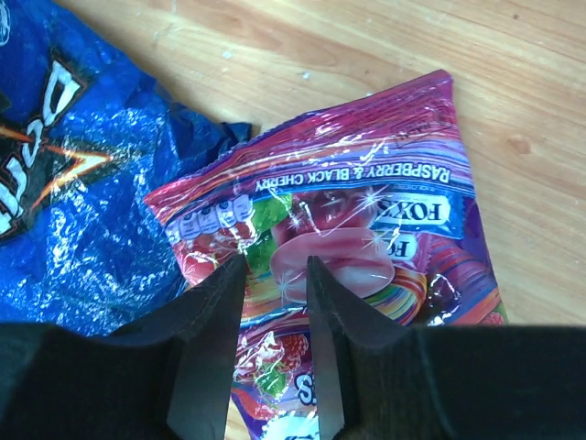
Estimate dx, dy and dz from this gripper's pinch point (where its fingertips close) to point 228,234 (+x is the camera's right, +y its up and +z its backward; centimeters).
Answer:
(-2.0, 1.3, -0.3)

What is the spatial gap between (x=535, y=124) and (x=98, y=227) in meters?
0.19

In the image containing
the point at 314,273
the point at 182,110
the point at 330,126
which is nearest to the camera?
the point at 314,273

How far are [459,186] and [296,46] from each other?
3.65 inches

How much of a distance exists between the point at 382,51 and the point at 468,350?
0.478ft

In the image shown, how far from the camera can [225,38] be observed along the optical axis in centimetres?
16.6

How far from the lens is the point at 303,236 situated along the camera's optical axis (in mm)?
145

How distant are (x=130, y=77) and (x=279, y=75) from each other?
0.219ft

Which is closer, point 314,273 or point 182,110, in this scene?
point 314,273

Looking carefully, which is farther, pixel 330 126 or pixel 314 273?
pixel 330 126

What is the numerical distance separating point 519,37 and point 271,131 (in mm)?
104

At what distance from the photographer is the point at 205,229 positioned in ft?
0.50

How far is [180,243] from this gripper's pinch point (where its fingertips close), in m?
0.04

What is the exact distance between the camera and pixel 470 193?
0.421ft

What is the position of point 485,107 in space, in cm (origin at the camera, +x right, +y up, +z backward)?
(7.9, 4.5, -14.3)

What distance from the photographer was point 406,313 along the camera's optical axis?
0.14m

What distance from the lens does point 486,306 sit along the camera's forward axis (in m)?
0.13

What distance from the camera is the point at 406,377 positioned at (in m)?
0.04

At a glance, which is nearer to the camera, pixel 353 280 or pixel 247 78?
pixel 353 280

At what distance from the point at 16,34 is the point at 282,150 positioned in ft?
0.47

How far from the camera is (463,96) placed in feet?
0.47

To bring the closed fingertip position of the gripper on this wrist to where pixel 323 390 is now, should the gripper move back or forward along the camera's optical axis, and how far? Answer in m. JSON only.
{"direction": "back", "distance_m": 0.064}

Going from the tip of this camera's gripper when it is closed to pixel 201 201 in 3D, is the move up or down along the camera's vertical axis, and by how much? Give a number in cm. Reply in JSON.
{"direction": "up", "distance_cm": 2.7}

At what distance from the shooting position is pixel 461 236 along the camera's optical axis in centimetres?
12.9

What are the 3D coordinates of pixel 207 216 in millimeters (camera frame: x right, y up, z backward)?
(-35, 0, -152)

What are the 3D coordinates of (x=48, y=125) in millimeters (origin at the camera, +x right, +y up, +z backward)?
(-114, 43, -165)

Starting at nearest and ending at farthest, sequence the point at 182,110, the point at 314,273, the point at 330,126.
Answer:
the point at 314,273 → the point at 330,126 → the point at 182,110
